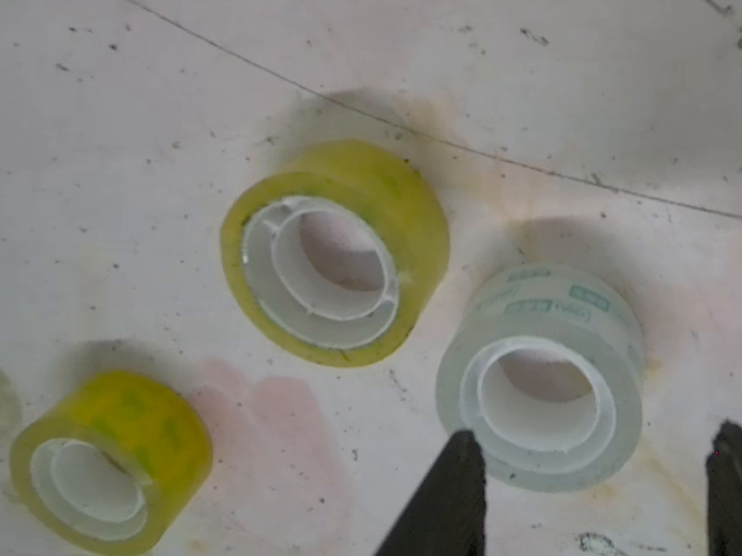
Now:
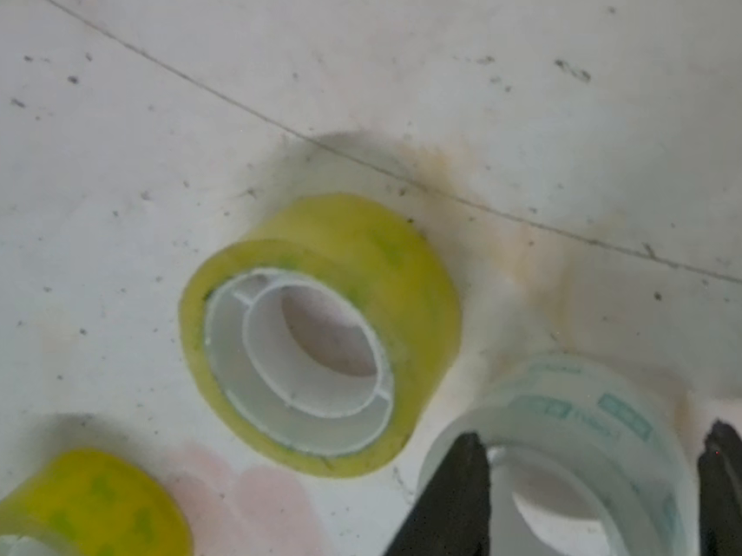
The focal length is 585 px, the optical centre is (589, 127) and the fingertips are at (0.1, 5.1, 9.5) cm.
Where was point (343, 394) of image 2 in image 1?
[354, 303]
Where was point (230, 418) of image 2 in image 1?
[262, 322]
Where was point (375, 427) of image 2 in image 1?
[382, 325]
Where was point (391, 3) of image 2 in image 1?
out of view
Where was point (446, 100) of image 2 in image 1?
[433, 61]
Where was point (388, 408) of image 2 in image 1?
[393, 310]
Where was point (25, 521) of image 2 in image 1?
[71, 425]
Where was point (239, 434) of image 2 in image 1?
[269, 336]
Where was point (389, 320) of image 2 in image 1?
[394, 238]
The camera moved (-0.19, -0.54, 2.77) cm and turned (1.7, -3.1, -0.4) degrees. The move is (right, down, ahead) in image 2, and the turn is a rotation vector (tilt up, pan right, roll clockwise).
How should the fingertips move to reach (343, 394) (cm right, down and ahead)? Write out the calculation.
In image 1: (354, 303)
Lens distortion: small
With the camera's turn undone = (354, 303) rotated by (-1.7, 3.1, 0.4) degrees = (387, 317)
Parallax in y = 317 - 394 = -77 px
Pixels from centre = 317 - 127 = 190 px
Depth = (focal length · move down - pixels from centre · move ahead) / parallax = (585 · (-0.54) - 190 · 2.77) / (-77) = (-315.9 - 526.3) / (-77) = -842.2 / (-77) = 10.9 cm
Right of the camera ≈ -4.6 cm
Down from the camera ≈ 4.7 cm
From the fingertips = (right, down, depth) - fingertips = (-4.6, 4.7, 10.9) - (0.1, 5.1, 9.5) = (-4.7, -0.4, 1.4) cm
Between the fingers? maybe
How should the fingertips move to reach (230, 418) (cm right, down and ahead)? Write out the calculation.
In image 1: (262, 322)
Lens distortion: small
With the camera's turn undone = (262, 322) rotated by (-1.7, 3.1, 0.4) degrees = (298, 334)
Parallax in y = 334 - 418 = -84 px
Pixels from centre = 334 - 127 = 207 px
Depth = (focal length · move down - pixels from centre · move ahead) / parallax = (585 · (-0.54) - 207 · 2.77) / (-84) = (-315.9 - 573.39) / (-84) = -889.29 / (-84) = 10.6 cm
Right of the camera ≈ -6.5 cm
Down from the camera ≈ 4.9 cm
From the fingertips = (right, down, depth) - fingertips = (-6.5, 4.9, 10.6) - (0.1, 5.1, 9.5) = (-6.6, -0.2, 1.1) cm
Between the fingers? no
